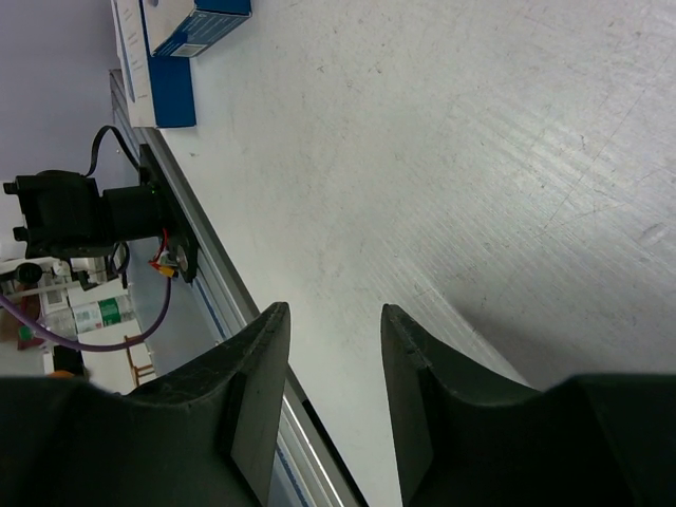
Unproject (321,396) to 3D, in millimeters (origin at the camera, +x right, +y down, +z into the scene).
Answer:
(-9, 92, 265)

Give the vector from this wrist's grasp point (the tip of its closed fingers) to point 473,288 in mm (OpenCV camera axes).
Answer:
(53, -5, 0)

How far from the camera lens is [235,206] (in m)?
0.325

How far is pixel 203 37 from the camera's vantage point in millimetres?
277

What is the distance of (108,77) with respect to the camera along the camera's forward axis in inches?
24.97

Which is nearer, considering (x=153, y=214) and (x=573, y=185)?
(x=573, y=185)

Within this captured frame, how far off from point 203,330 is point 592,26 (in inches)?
18.02

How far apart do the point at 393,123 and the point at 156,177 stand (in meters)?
0.397

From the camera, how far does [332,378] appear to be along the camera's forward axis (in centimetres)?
24.9

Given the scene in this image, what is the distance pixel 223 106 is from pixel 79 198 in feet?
0.711

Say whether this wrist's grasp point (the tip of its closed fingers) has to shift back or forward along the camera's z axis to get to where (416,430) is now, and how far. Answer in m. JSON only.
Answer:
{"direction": "back", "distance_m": 0.072}

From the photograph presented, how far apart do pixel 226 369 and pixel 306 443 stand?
0.232 m

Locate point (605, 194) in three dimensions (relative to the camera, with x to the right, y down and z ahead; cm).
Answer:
(7.1, -1.5, 10.8)

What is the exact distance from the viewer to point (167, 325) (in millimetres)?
661

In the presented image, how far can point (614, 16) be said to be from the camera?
9.9 centimetres

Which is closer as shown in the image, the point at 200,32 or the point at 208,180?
the point at 200,32

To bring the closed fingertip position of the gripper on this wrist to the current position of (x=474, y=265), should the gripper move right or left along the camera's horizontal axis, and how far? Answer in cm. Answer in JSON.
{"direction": "right", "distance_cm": 5.2}

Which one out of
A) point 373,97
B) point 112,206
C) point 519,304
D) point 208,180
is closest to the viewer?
point 519,304

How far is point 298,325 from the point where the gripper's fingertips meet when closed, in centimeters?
12.9

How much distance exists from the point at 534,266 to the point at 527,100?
0.163 ft

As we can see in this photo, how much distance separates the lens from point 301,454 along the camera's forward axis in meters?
0.306

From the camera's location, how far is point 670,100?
9.4cm

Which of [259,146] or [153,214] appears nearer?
[259,146]

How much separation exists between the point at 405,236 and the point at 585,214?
0.073 meters

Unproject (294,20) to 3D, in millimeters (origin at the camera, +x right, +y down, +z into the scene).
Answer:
(-21, -118, 210)

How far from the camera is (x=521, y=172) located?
126mm

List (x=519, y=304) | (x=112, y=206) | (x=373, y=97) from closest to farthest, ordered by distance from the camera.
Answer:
1. (x=519, y=304)
2. (x=373, y=97)
3. (x=112, y=206)
